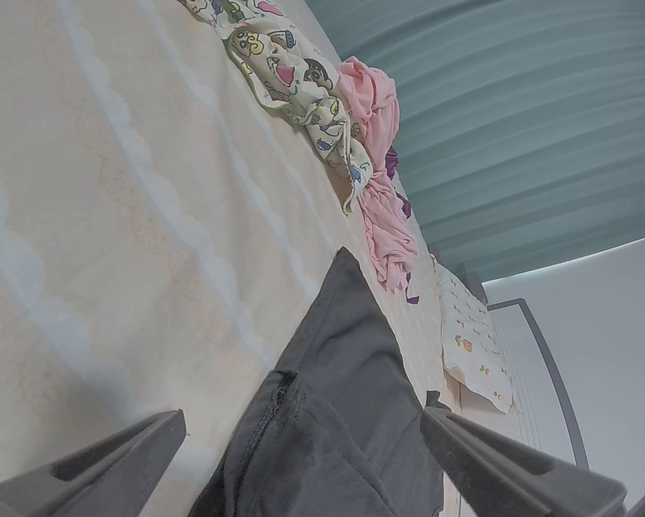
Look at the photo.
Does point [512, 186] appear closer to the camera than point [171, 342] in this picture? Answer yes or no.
No.

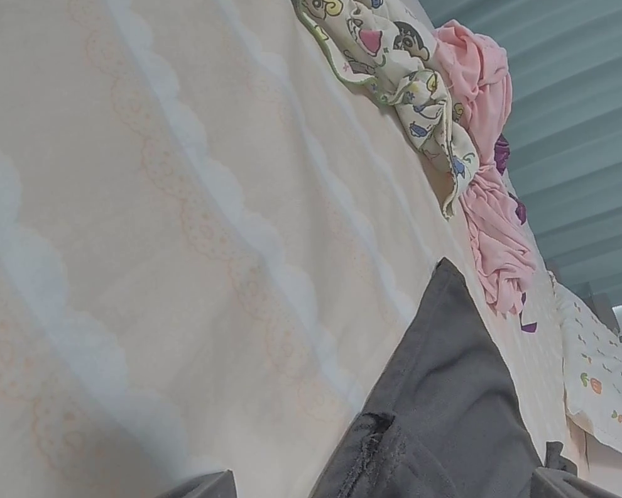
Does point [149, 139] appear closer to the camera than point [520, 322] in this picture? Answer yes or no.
Yes.

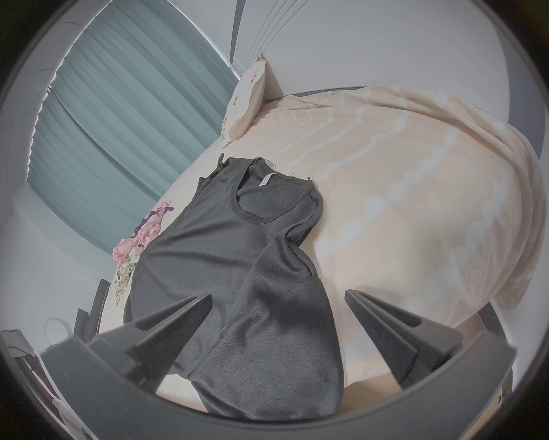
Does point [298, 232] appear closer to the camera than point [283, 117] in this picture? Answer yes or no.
Yes.

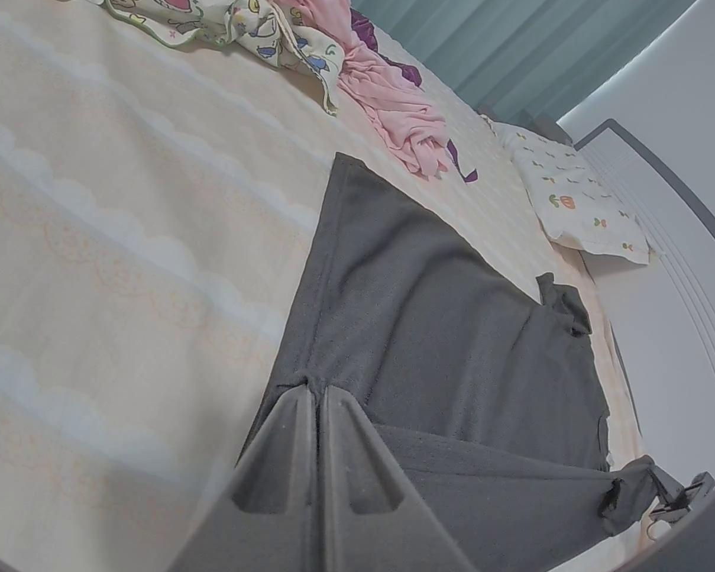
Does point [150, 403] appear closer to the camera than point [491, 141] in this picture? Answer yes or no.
Yes.

